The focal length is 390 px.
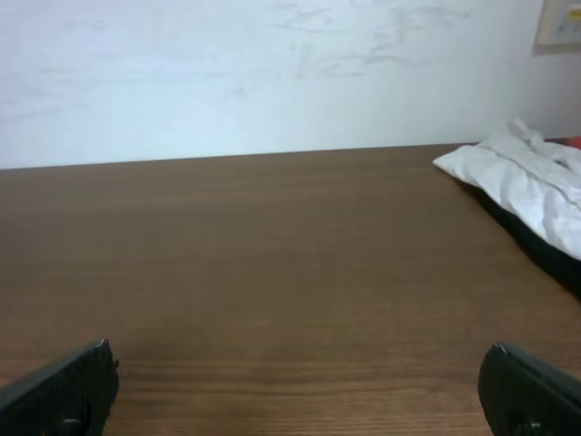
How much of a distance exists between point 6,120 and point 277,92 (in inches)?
16.42

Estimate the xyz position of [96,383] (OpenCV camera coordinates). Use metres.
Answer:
(-0.043, 0.036, 0.087)

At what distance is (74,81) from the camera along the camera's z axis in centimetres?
57.3

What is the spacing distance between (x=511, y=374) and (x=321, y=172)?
0.491 meters

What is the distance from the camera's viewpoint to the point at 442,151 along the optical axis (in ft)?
1.955

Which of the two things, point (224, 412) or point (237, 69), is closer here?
point (224, 412)

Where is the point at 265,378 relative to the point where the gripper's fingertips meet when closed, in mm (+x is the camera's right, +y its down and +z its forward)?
(-19, 82, 190)

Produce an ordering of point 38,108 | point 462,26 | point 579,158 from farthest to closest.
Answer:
point 38,108 > point 462,26 > point 579,158

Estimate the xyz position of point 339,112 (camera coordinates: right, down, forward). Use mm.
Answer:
(75, -161, 596)

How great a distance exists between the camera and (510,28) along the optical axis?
1.756 feet

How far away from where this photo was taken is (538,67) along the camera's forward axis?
56.2cm

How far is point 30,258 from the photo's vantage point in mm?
433

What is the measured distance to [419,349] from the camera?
0.296 m

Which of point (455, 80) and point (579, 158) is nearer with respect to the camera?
point (579, 158)

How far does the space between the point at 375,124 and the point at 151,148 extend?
0.355m

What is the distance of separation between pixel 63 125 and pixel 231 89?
0.881ft

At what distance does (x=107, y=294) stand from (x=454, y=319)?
0.314 metres

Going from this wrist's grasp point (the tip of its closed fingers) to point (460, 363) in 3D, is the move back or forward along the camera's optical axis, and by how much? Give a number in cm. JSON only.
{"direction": "forward", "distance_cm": 18.7}

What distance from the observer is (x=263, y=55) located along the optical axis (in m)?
0.555

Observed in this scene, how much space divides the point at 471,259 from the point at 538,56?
372mm

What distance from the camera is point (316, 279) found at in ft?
1.221

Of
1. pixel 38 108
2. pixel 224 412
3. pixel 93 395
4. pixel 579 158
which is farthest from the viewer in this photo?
pixel 38 108

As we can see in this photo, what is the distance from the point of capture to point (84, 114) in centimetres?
59.8

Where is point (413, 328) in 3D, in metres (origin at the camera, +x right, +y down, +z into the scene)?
(0.099, 0.089, 0.314)

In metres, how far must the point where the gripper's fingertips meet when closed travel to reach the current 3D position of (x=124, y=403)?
0.237

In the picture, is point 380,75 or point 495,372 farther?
point 380,75

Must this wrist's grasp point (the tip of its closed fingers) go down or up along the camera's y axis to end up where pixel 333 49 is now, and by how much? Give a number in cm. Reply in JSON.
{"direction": "up", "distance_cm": 27.3}
